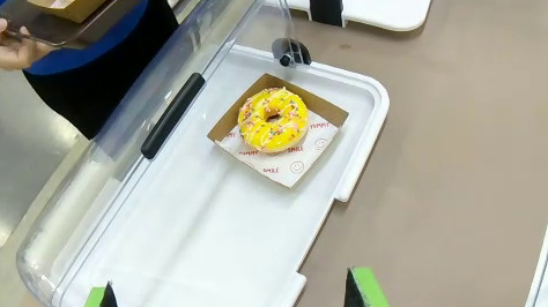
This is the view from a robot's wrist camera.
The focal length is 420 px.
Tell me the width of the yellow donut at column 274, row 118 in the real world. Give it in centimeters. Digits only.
9.3
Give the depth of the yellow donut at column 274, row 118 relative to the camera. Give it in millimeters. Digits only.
547
